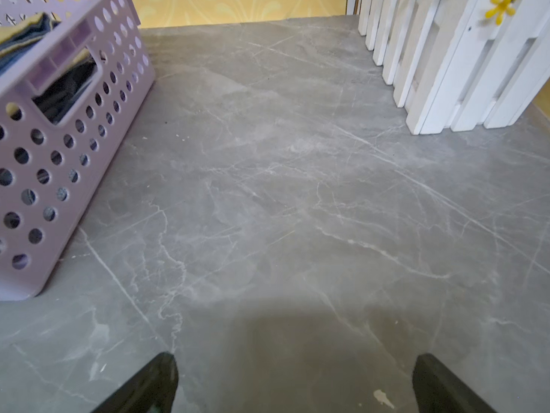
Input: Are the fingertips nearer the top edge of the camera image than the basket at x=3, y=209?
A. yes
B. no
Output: B
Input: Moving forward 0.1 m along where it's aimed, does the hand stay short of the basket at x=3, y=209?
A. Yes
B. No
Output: B
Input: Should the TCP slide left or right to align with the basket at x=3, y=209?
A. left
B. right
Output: A
